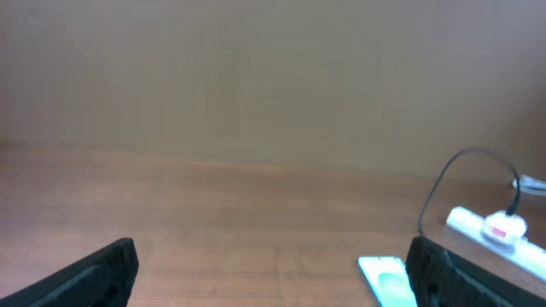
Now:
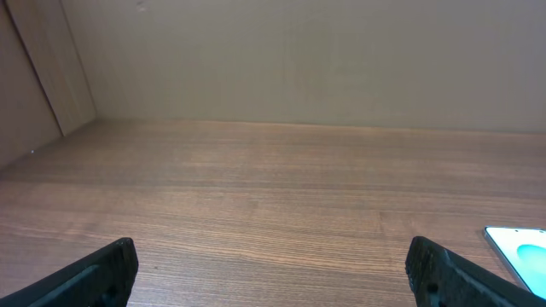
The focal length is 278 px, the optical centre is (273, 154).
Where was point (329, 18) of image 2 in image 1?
[239, 66]
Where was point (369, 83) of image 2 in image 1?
[273, 127]
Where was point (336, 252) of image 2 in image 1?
[230, 291]
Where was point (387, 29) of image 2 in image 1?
[288, 83]
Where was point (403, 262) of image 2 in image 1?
[291, 295]
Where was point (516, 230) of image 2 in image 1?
[379, 258]
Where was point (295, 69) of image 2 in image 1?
[205, 108]
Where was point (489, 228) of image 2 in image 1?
[360, 258]
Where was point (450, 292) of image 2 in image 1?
on the gripper
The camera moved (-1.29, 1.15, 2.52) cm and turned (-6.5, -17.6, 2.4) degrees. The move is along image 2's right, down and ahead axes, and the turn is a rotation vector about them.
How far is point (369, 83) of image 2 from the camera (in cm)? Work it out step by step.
In image 1: (273, 127)
Lens distortion: small
Corrected for the turn = (273, 127) rotated by (6.5, 17.6, -2.4) degrees = (360, 90)
Parallax in x = 360 - 369 = -9 px, too small to triangulate
Estimated depth ≈ 57.6 cm
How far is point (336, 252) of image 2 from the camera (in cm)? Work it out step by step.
In image 1: (230, 291)
Lens distortion: small
Corrected for the turn = (230, 291) rotated by (6.5, 17.6, -2.4) degrees = (321, 254)
Parallax in x = 321 - 336 = -15 px
Pixels from centre = 321 - 273 = 48 px
Depth = (focal length · move right - pixels from centre · move ahead) / parallax = (278 · (-1.29) - 48 · 2.52) / (-15) = (-358.62 - 120.96) / (-15) = -479.58 / (-15) = 32.0 cm
